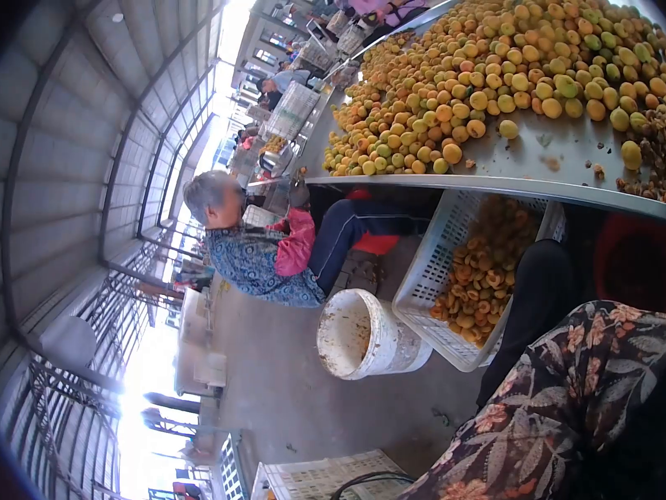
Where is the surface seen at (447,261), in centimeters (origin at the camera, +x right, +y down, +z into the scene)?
(34.9, 3.8, 73.4)

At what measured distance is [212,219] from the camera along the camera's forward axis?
88.3 cm

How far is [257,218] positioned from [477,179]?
177.5 cm

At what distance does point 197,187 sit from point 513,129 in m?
0.96

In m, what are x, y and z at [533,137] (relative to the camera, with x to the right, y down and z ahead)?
(0.413, -0.233, 0.377)

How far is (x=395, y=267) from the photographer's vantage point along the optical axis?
3.732 feet

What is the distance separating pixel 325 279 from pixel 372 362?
38.6 cm

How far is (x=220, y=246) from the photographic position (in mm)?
850

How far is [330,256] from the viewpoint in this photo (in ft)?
3.06

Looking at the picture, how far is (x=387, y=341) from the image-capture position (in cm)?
73.6

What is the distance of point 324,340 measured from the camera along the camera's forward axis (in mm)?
944

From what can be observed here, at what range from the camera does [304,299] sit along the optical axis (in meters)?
1.02

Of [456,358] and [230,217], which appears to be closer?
[456,358]

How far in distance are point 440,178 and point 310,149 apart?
1079mm

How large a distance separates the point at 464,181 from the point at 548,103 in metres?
0.28

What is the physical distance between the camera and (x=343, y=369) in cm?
84.7

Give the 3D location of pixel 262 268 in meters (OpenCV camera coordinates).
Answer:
(-0.252, 0.065, 0.891)

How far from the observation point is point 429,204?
97.3 cm

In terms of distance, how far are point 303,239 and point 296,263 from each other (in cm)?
9.1
